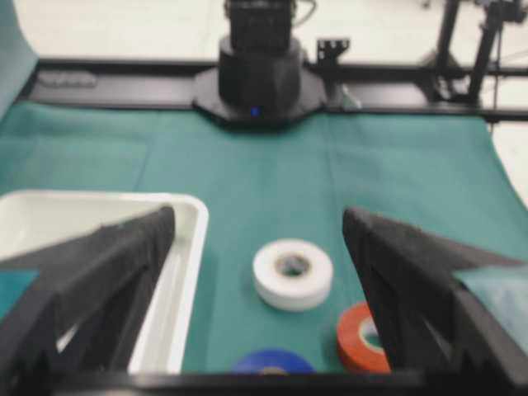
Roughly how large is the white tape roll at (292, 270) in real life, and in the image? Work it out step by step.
True size ~ 7.5 cm
Edge pixels: (253, 275), (332, 275)
Size in pixels = 332 - 253 = 79 px
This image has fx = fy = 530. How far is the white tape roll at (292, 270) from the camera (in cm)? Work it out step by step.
Distance from the camera = focal length * true size / size in pixels = 530 * 7.5 / 79 = 50.3 cm
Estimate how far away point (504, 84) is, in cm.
92.0
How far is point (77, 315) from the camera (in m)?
0.095
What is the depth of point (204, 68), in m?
0.931
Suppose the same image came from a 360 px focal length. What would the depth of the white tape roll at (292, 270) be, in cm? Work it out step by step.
Distance from the camera = focal length * true size / size in pixels = 360 * 7.5 / 79 = 34.2 cm
